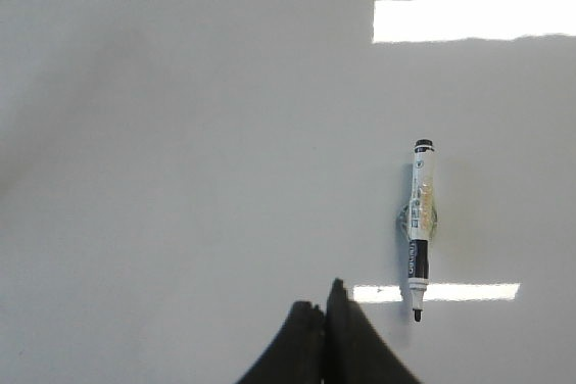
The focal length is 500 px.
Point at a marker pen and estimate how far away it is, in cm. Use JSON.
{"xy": [421, 224], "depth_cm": 36.6}
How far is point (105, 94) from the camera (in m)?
0.407
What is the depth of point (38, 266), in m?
0.374
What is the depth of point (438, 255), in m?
0.385
